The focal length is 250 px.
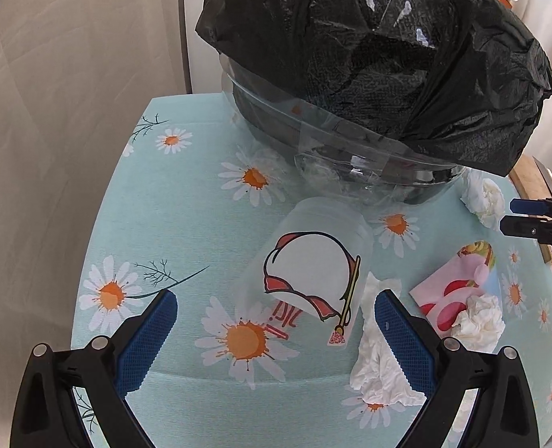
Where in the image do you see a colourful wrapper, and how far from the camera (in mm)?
[458,287], 146 mm

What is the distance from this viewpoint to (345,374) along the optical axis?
14.0 cm

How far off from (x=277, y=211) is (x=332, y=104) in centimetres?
11.3

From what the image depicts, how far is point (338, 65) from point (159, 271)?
0.555 ft

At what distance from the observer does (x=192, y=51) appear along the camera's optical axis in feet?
3.178

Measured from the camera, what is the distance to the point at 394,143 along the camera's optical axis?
10.3cm

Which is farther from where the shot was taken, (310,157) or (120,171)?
(120,171)

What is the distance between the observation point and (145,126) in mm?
241

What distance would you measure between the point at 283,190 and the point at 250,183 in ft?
0.097

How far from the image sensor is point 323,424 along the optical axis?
0.121 metres

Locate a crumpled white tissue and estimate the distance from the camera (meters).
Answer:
[379, 357], 0.133 meters

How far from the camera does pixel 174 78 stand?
2.748 ft

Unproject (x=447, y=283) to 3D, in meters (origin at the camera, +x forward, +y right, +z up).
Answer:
(0.154, 0.134, -0.047)

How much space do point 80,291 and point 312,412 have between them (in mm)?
193

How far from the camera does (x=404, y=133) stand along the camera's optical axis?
0.306 feet

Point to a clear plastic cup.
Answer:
(308, 270)

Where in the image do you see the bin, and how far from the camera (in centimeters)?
(375, 64), 7.3 centimeters

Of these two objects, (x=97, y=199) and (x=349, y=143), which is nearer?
(x=349, y=143)

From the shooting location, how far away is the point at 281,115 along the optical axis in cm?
12.3

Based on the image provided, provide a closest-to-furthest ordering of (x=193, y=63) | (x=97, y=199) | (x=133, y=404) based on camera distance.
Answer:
(x=133, y=404) < (x=97, y=199) < (x=193, y=63)

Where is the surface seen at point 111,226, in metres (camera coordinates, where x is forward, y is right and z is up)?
(0.177, -0.141, -0.002)
